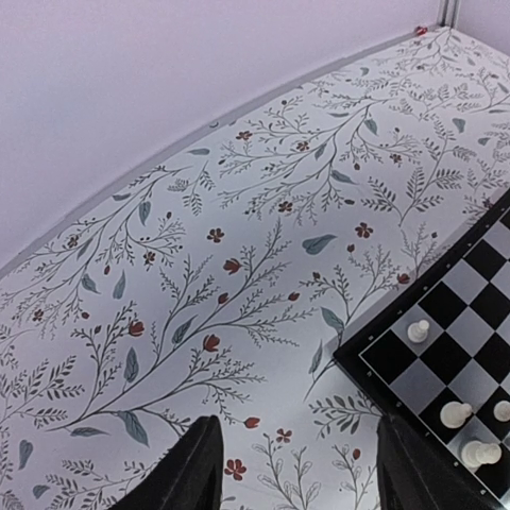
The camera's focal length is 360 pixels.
Along the line the hand is pointing, how far ahead of the fingertips does the white pawn at [454, 414] lie? Answer in mm. Reply in plain English. Answer: The axial distance from the jaws to the white pawn at [454, 414] is 90 mm.
How far forward of the tool tip is the board at [479, 298], along the tool axis? Answer in mm. Reply in plain English. Answer: Along where the gripper points, the separation between its tips and the board at [479, 298] is 170 mm.
How far left or right should I steer the arm to line up with the white pawn at [454, 414]? Answer in mm. Reply in plain English. Answer: The left/right displacement of the white pawn at [454, 414] relative to the tool tip is 110 mm to the right.
Whether the board at [479, 298] is to the gripper's right. (Y/N) Answer: Y
